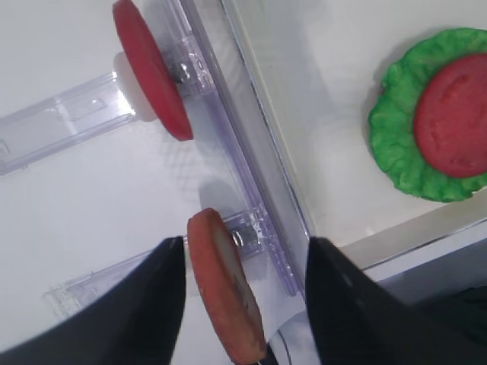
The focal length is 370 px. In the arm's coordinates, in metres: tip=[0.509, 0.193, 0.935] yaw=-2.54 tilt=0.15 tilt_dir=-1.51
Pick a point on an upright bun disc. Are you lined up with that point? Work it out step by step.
Upright bun disc: at (224, 285)
Where the gripper would land: (226, 153)
Gap right in the image ≈ -0.006 m
Gap up in the image ≈ -0.051 m
Image right, in the arm's axes = (cos(yaw), sin(yaw)) = (cos(-2.54), sin(-2.54)) = (-0.824, -0.566)
Image up, in the arm's axes = (-sin(yaw), cos(yaw)) = (0.566, -0.824)
Move = gap right × image right + gap up × image up = -0.006 × (-0.824, -0.566) + (-0.051) × (0.566, -0.824) = (-0.024, 0.045) m
Target = tip + move = (0.509, 0.193) + (-0.024, 0.045) = (0.485, 0.238) m
Distance to move = √((-0.024)² + 0.045²) = 0.051 m
Lined up (within 0.02 m)? 0.051 ≥ 0.02, so no
